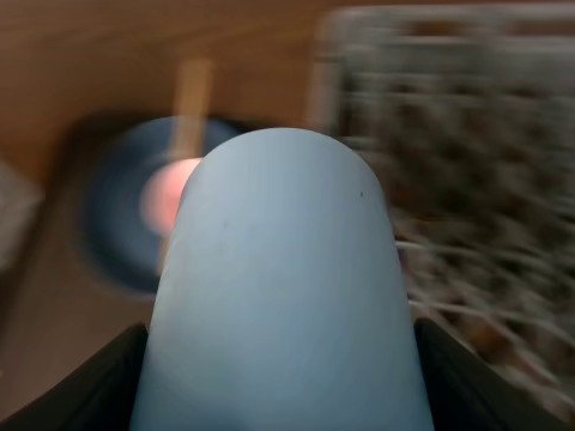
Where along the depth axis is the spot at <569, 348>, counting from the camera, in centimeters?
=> 33.6 cm
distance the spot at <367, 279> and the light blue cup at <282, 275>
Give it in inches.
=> 0.7 in
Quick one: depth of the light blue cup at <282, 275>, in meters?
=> 0.076 m
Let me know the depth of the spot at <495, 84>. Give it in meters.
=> 0.414 m
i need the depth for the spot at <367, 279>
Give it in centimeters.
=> 8.1 cm
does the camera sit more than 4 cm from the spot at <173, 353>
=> yes
